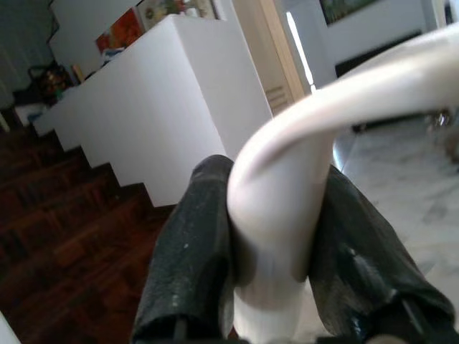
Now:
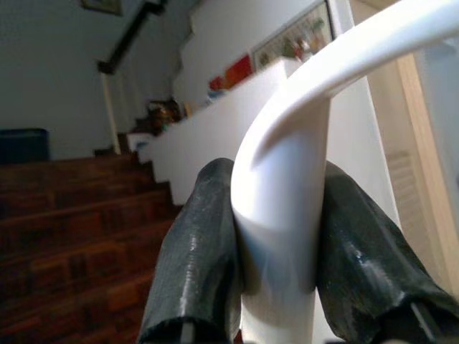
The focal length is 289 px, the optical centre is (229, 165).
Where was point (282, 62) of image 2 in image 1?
[170, 18]
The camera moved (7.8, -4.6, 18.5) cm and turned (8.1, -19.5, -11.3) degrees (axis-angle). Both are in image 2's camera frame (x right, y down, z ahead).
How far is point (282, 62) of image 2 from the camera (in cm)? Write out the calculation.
In image 1: (170, 18)
Lens distortion: small
Without the rotation = (170, 18) rotated by (-8.1, 19.5, 11.3) degrees = (294, 67)
Parallax in x = 294 - 282 = 12 px
Pixels from centre = 294 - 229 = 65 px
Depth = (focal length * move right - pixels from centre * move ahead) / parallax = (289 * 7.8 - 65 * 18.5) / 12 = (2254.2 - 1202.5) / 12 = 1051.7 / 12 = 87.6 cm
